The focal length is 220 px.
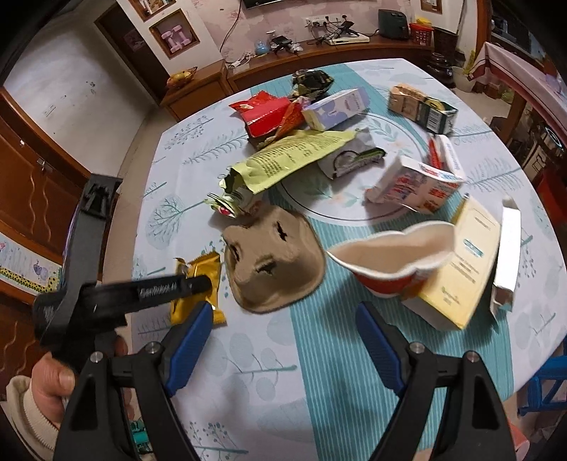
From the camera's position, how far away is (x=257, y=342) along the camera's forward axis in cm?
19.3

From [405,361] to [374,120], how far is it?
0.308 metres

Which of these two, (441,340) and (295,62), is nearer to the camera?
(441,340)

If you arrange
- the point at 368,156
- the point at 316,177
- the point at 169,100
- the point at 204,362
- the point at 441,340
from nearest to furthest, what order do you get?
the point at 441,340, the point at 204,362, the point at 368,156, the point at 316,177, the point at 169,100

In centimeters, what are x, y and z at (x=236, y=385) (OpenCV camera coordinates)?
(-4.8, 14.2, 18.0)

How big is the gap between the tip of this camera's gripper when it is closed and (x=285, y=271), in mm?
55

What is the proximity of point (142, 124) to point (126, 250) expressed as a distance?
1.971 meters

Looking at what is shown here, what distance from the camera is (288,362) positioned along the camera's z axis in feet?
0.585

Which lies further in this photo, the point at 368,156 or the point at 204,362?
the point at 368,156

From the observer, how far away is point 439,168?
171 millimetres

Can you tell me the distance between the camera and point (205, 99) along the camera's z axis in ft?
3.864

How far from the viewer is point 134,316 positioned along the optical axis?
0.244 meters

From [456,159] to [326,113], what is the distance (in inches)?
6.61

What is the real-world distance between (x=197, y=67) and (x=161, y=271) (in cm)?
158.5

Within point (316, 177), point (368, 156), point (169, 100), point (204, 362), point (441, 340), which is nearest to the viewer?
point (441, 340)

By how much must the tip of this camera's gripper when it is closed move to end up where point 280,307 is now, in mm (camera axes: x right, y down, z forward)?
(-5, 25, 72)

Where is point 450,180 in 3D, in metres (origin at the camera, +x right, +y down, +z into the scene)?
(0.144, -0.055, 0.141)

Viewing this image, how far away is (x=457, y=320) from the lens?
0.115m

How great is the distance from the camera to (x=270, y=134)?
0.871 feet

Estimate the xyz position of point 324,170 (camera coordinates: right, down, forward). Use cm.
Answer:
(4.6, -8.6, 24.0)

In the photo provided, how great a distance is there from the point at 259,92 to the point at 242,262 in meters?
0.365

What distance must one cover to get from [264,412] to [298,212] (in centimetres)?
21.2

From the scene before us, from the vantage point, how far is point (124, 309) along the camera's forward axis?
0.093 meters

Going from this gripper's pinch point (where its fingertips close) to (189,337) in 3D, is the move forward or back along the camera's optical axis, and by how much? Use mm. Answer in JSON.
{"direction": "back", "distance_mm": 44}

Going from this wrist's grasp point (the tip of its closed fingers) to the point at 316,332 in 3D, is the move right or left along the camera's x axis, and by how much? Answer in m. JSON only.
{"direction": "right", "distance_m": 0.028}

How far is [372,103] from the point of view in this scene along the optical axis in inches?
10.83
